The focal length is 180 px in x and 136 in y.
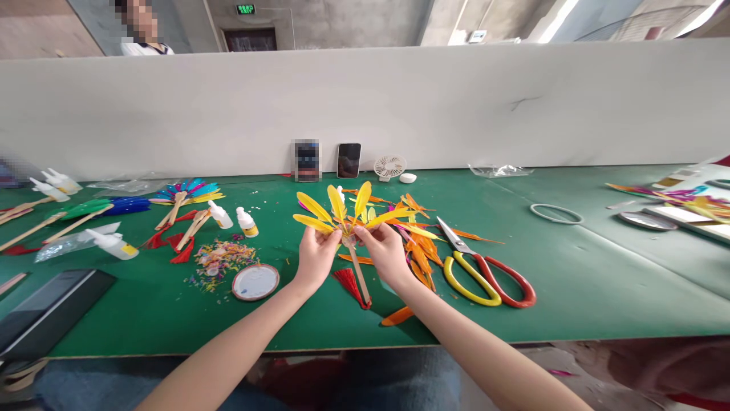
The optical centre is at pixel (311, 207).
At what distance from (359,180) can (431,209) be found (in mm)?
258

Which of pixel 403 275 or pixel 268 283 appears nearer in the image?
pixel 403 275

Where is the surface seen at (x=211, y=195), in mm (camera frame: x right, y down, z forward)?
(-307, -49, 567)

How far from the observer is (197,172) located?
664mm

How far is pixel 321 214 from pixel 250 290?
0.20 metres

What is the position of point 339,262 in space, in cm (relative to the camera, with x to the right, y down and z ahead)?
(5.2, 13.3, 33.8)

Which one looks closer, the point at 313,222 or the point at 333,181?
the point at 313,222

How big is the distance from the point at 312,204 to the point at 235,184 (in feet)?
1.45

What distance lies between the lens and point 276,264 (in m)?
0.34

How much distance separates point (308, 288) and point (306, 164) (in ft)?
1.64

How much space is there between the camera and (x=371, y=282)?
303 millimetres

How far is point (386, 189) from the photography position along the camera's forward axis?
58.3cm

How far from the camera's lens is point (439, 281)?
0.30 m

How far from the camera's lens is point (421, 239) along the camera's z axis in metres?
0.37

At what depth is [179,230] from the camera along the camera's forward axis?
43.7cm

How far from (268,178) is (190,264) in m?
0.44

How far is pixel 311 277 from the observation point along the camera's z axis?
242 mm

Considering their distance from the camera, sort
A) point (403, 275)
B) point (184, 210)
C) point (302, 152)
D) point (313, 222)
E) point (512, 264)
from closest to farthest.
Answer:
point (403, 275)
point (313, 222)
point (512, 264)
point (184, 210)
point (302, 152)

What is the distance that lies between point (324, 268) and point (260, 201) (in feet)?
1.18

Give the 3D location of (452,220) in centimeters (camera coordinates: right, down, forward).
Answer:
(33.8, 4.1, 44.1)

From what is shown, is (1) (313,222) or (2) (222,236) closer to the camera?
(1) (313,222)

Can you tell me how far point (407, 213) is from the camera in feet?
1.50

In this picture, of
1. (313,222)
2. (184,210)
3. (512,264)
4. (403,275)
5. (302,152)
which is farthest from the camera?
(302,152)
